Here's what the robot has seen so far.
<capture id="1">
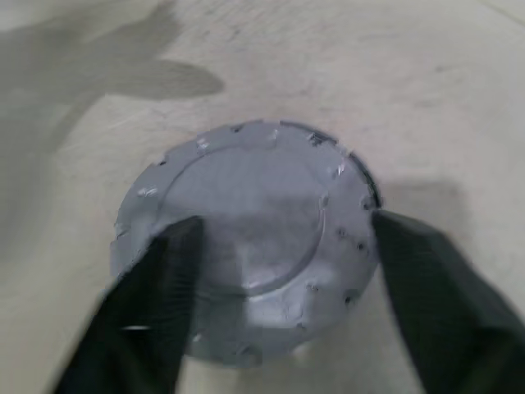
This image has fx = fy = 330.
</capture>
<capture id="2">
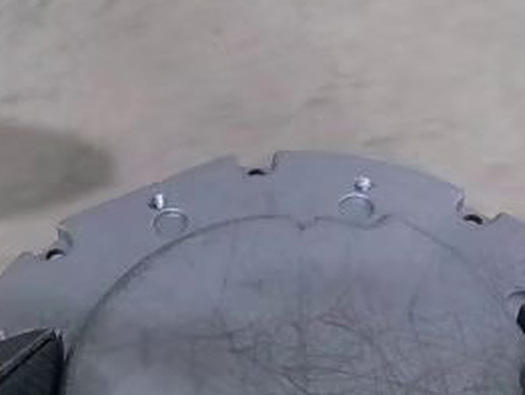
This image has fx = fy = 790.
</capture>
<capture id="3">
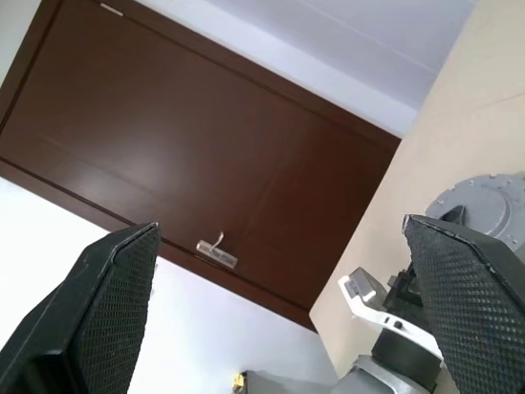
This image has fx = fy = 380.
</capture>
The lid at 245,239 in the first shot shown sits 10.3 cm from the camera.
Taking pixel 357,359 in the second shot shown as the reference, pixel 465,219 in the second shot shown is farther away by 2.1 cm.
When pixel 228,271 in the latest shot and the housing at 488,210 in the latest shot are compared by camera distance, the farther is pixel 228,271 in the latest shot.
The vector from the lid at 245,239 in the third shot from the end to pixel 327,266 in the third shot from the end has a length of 2.6 cm.
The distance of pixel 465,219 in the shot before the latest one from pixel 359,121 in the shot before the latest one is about 7.8 cm.
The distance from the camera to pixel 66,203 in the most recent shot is 123.2 cm.
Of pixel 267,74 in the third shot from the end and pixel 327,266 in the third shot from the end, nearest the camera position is pixel 327,266 in the third shot from the end.
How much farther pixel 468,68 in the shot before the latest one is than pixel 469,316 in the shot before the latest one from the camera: 9.7 cm.
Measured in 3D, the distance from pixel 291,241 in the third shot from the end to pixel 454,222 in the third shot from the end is 8.8 cm.
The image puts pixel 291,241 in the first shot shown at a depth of 10.0 cm.
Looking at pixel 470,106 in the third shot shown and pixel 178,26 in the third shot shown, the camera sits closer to pixel 470,106 in the third shot shown.
